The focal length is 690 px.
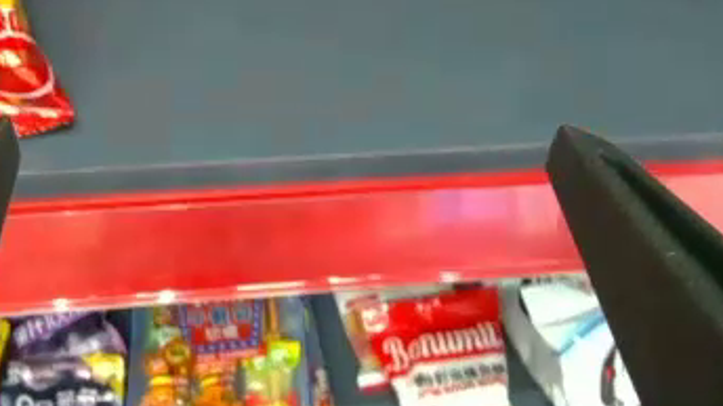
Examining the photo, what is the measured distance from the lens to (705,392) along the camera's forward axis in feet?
0.314

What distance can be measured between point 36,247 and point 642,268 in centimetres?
18.8

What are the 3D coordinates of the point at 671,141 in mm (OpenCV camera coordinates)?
(109, -22, 268)

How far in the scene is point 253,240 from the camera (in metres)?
0.236

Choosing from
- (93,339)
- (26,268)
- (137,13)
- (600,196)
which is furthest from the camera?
(93,339)

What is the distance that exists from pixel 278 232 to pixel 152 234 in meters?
0.043

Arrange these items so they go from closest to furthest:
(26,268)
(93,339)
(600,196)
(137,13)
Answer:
1. (600,196)
2. (26,268)
3. (137,13)
4. (93,339)

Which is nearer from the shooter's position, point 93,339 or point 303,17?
point 303,17

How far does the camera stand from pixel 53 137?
0.768ft

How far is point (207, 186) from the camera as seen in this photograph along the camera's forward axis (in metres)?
0.235

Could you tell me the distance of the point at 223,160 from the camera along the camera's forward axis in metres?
0.235

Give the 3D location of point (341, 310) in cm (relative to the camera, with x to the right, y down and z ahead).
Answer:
(-2.0, 9.5, 62.1)

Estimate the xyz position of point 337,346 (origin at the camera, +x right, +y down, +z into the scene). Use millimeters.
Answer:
(-24, 125, 615)

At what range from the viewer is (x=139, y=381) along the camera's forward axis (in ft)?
1.820

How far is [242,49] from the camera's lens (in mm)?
281

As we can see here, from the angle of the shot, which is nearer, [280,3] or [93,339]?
[280,3]

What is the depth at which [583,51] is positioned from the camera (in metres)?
0.305

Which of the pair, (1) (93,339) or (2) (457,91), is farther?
(1) (93,339)

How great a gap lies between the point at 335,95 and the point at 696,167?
0.427 ft

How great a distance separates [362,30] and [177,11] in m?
0.082

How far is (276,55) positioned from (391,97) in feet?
0.169

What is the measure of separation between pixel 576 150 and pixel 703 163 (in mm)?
164

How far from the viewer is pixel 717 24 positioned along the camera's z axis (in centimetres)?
33.0
